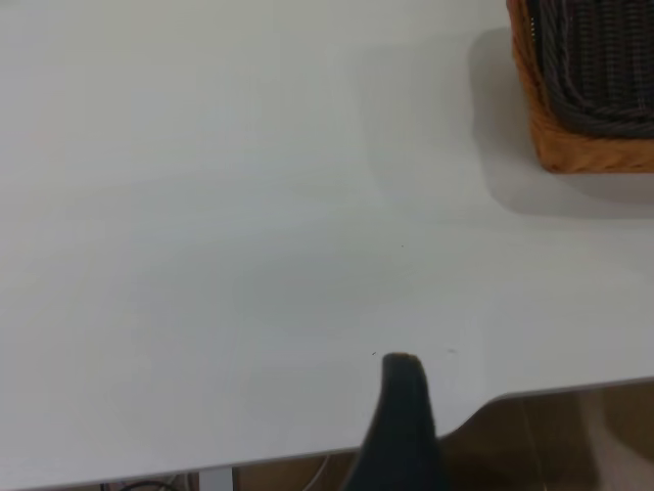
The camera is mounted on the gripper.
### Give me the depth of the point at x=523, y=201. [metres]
Roughly 0.546 metres.

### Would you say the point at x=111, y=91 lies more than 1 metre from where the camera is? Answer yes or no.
No

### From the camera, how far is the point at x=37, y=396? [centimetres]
Approximately 47.8 centimetres.

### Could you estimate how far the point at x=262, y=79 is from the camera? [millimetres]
I'd estimate 605 millimetres.

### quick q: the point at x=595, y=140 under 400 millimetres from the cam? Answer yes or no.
No

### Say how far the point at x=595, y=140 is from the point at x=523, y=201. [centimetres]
My estimate is 8.9 centimetres.

